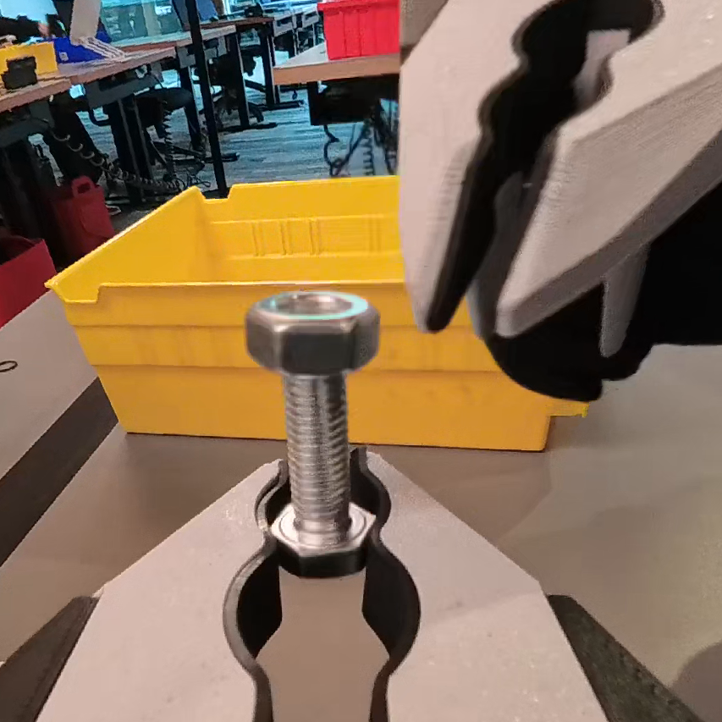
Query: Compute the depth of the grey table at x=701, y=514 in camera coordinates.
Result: about 0.331 m
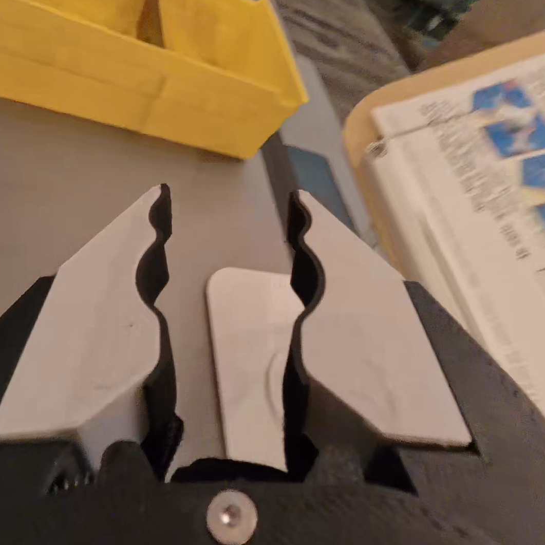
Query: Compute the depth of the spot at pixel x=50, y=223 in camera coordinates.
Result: about 0.304 m
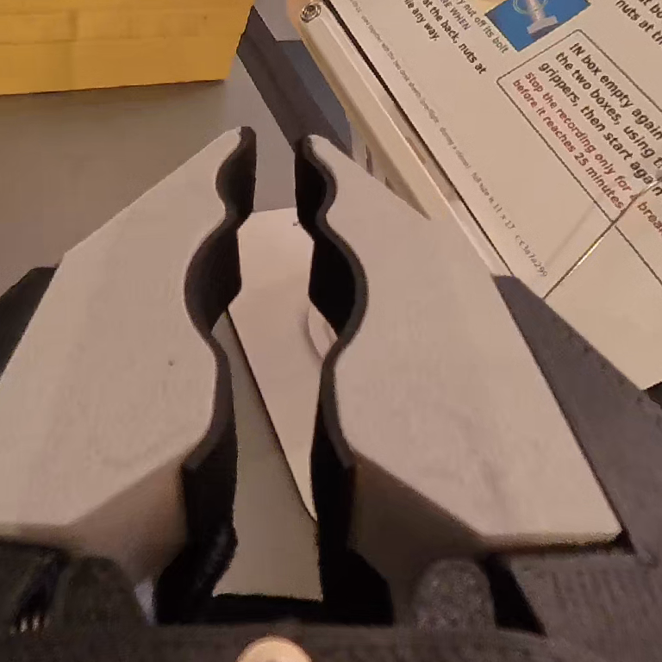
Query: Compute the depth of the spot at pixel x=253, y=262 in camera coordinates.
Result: about 0.459 m
